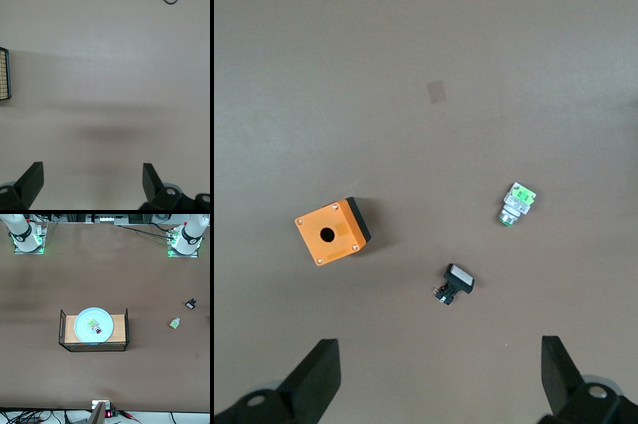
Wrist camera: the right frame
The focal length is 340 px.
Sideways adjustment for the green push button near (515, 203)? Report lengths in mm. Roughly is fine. 87 to the right
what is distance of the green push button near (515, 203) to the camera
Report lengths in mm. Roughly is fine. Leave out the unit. 517
